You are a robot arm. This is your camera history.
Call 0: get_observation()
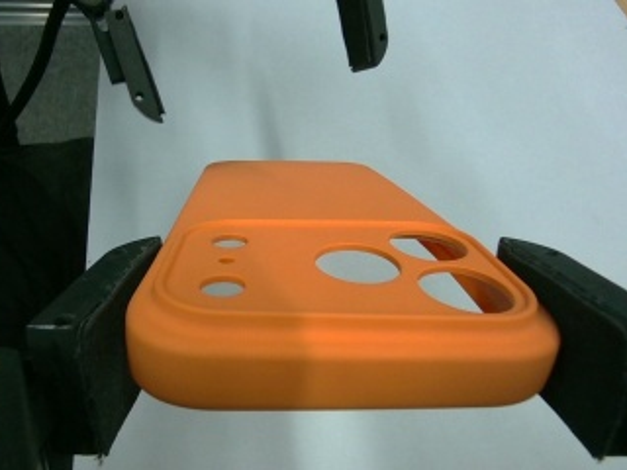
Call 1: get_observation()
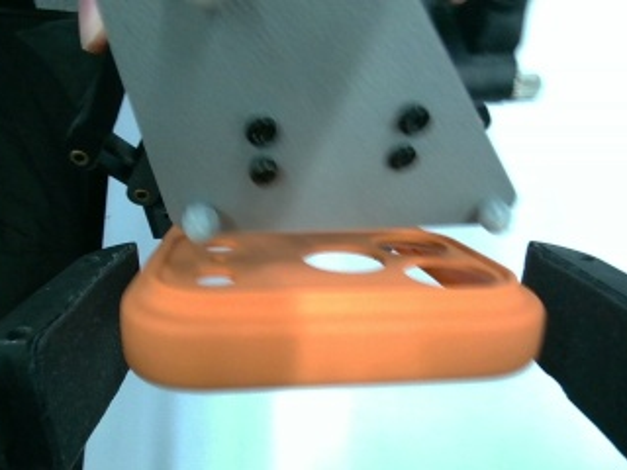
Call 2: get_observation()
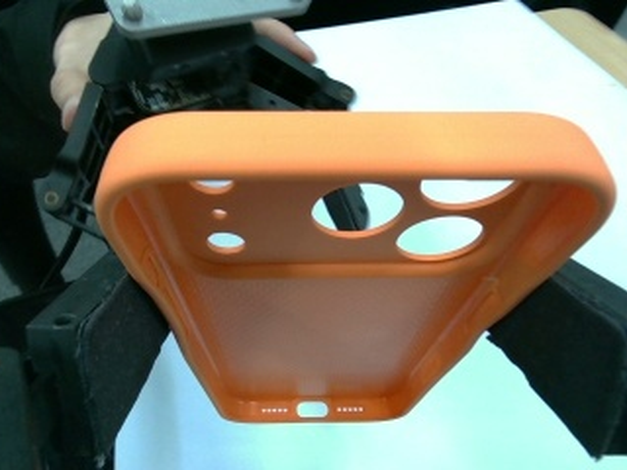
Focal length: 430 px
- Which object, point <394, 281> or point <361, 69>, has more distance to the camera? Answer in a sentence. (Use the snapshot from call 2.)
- Point <361, 69> is further away.
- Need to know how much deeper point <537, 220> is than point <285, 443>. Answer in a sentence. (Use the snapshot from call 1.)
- Point <537, 220> sits 51 millimetres further back.
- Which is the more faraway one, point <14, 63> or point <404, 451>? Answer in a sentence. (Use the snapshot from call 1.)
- Point <14, 63> is the farther one.
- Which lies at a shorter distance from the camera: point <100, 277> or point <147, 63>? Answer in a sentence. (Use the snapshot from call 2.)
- It looks like point <100, 277> is nearer.
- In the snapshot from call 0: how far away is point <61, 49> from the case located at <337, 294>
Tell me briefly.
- About 1375 millimetres.
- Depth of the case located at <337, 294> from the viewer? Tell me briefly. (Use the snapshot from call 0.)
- 70 millimetres.
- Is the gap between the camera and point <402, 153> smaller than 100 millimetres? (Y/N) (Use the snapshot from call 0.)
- N
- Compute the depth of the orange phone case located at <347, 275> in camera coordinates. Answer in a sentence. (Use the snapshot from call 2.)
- That's 85 millimetres.
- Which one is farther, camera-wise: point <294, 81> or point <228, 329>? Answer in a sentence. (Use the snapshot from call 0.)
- Point <294, 81> is deeper.
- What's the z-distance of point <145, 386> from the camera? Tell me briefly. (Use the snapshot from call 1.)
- 225 millimetres.
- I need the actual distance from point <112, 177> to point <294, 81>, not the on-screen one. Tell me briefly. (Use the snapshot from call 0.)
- Roughly 153 millimetres.
